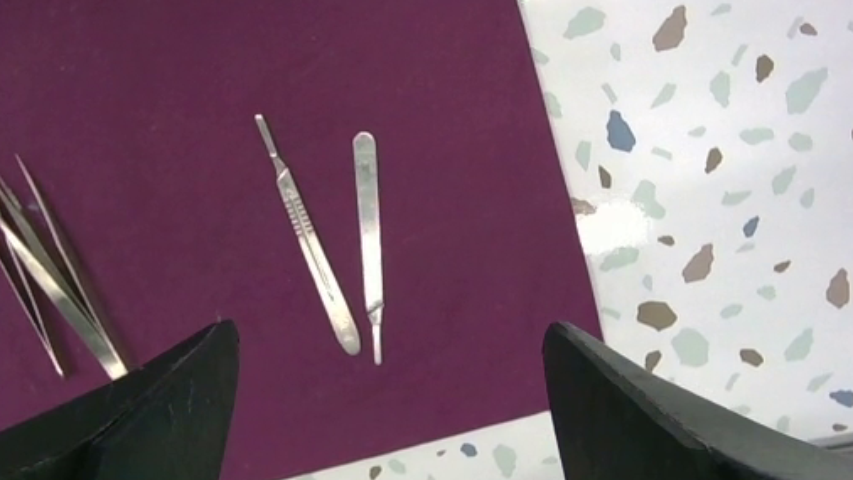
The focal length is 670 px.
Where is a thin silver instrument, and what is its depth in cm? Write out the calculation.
Pixel: (321, 270)
Edge pixels: (259, 116), (355, 355)
Apparent size = sqrt((355 - 259)^2 + (355 - 116)^2) = 258 px
Real size ≈ 13.6 cm
Depth = focal length * real size / apparent size = 670 * 13.6 / 258 = 35.3 cm
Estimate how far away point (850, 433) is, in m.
0.37
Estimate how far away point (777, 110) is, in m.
0.33
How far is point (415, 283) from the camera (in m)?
0.35
